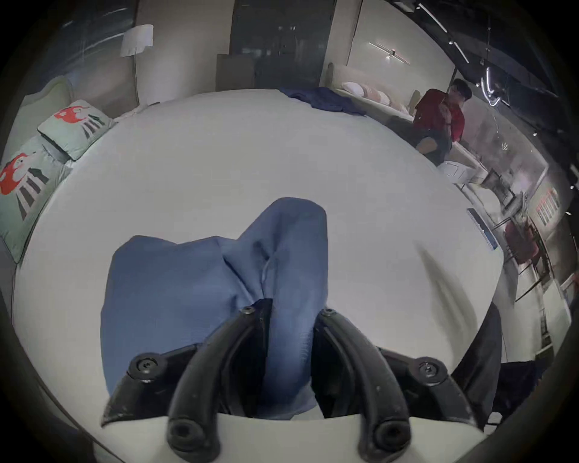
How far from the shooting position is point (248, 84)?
1.23 meters

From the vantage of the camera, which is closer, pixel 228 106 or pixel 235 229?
pixel 235 229

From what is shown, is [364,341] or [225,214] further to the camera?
[225,214]

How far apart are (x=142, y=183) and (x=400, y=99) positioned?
13.481 ft

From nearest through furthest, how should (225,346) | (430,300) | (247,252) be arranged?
1. (225,346)
2. (247,252)
3. (430,300)

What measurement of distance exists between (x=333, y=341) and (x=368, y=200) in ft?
0.77

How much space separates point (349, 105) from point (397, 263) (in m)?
0.86

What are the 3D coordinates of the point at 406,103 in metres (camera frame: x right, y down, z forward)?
(2.509, -2.761, 2.439)

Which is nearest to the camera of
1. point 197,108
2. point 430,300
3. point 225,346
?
point 225,346

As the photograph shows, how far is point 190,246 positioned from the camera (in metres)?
0.14

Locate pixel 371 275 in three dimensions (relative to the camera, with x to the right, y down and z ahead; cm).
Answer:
(9.1, 4.8, 17.3)

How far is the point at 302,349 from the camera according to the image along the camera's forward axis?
0.255 feet

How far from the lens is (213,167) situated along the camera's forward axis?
0.830ft

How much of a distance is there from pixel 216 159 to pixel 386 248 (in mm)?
301

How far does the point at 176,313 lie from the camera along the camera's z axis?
10.7 centimetres

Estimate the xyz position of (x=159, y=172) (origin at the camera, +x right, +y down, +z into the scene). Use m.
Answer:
(-0.232, -0.105, 0.236)

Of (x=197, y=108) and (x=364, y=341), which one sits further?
(x=197, y=108)

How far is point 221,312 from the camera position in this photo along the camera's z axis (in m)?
0.12

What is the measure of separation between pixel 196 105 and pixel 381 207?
0.82m

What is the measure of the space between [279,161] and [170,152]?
0.766 feet

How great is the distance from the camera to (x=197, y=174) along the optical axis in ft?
0.78

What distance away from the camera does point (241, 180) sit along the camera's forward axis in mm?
238

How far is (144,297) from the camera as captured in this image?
108mm
